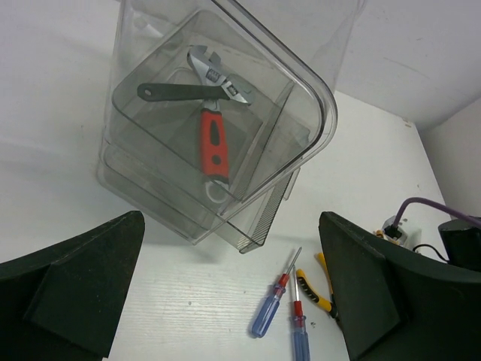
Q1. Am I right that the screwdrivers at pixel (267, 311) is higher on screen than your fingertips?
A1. No.

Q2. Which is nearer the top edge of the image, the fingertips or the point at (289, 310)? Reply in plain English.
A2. The fingertips are closer to the top edge than the point at (289, 310).

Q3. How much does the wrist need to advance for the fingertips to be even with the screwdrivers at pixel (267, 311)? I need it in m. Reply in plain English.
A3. The along-axis distance from the fingertips to the screwdrivers at pixel (267, 311) works out to 0.044m.

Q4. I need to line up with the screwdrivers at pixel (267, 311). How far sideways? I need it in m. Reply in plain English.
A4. The left-right offset of the screwdrivers at pixel (267, 311) with respect to the end effector is 0.042m right.

